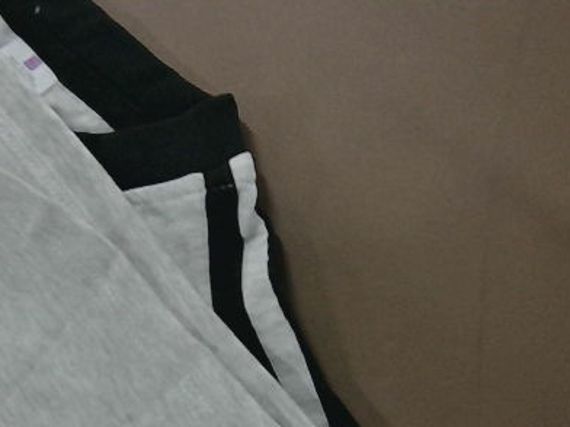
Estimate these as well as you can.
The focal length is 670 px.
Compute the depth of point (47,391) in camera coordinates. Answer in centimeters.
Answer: 22.1
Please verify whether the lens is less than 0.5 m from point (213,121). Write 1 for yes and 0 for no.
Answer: 1
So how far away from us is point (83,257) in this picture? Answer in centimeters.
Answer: 22.3
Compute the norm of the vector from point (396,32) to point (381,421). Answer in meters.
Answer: 0.120
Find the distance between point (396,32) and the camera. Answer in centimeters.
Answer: 21.7
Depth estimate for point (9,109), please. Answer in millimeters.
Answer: 235
